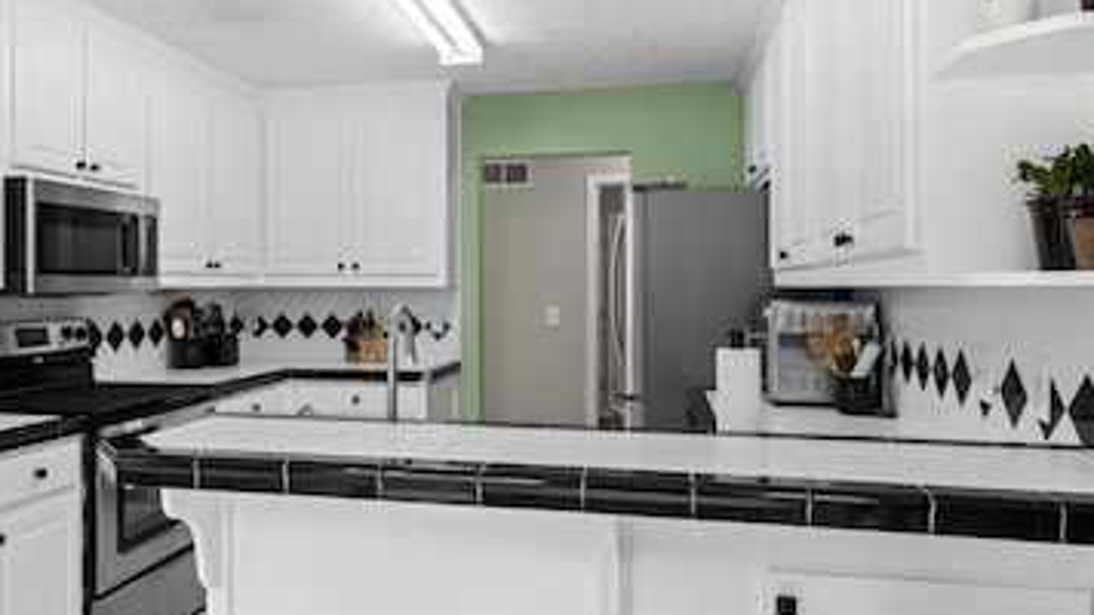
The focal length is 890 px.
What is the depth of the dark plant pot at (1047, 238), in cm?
144.2
